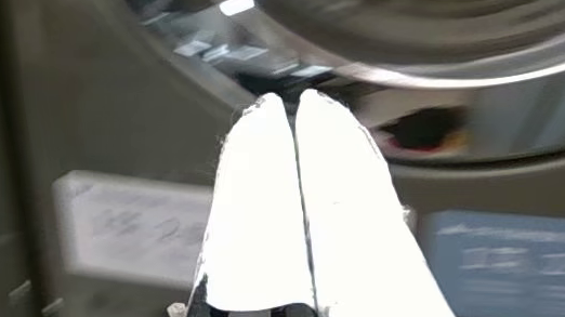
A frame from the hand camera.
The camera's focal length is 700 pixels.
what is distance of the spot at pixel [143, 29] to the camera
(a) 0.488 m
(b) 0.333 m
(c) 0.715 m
(a) 0.488 m
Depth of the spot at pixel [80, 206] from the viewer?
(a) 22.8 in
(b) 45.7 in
(a) 22.8 in
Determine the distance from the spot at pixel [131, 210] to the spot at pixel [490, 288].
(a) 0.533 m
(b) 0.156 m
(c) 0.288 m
(c) 0.288 m
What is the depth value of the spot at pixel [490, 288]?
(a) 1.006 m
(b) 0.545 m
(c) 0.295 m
(b) 0.545 m
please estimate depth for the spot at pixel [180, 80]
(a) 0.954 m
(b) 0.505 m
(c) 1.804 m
(b) 0.505 m
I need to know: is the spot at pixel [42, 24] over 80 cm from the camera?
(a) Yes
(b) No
(b) No
